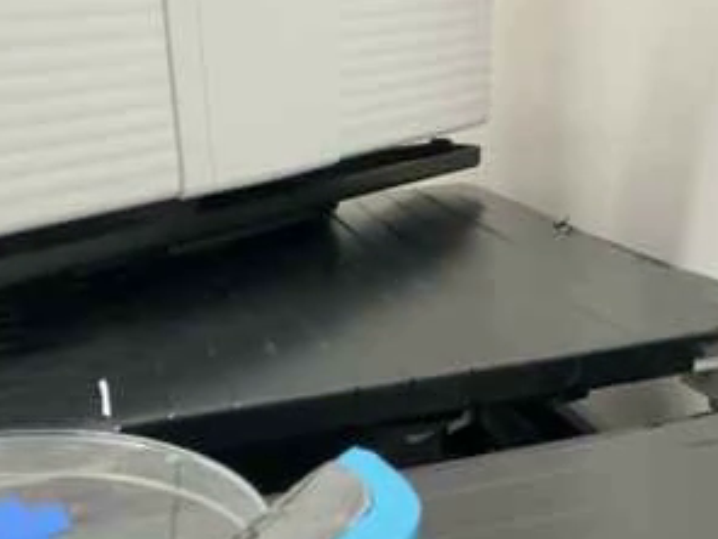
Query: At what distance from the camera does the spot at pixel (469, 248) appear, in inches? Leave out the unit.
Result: 16.8
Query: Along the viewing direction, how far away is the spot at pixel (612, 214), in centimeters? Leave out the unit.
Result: 52.4
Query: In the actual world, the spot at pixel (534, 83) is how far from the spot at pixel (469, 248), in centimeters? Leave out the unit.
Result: 17.4
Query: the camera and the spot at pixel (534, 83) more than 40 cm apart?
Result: yes
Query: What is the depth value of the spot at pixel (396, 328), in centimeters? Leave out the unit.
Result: 34.0
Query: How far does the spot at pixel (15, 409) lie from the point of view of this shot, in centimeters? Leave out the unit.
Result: 29.3
